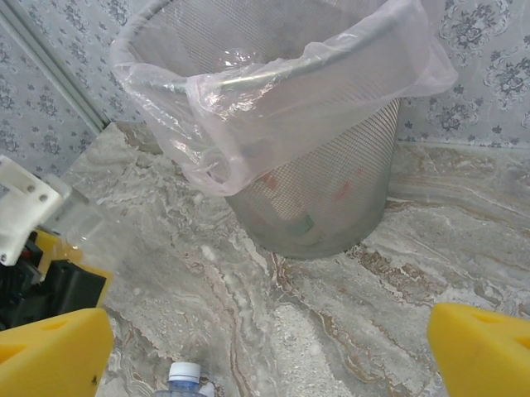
<question>Which ways, and how much each, should the gripper shift so its fingertips land on the white cap seen at (180, 371)? Give it in centimetres. Format: JSON Count left and down and forward as positive.</question>
<answer>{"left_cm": 8.8, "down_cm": 23.1, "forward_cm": 15.5}</answer>
